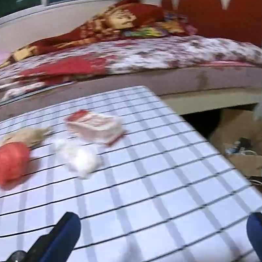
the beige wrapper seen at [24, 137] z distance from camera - 0.340 meters
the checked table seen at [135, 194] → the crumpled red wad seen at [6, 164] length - 0.201 meters
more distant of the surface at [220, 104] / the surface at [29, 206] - the surface at [220, 104]
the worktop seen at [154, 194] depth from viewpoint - 0.236 meters
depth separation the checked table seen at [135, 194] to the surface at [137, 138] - 0.107 meters
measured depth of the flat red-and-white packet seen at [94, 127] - 0.335 meters
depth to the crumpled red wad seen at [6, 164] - 0.260 meters
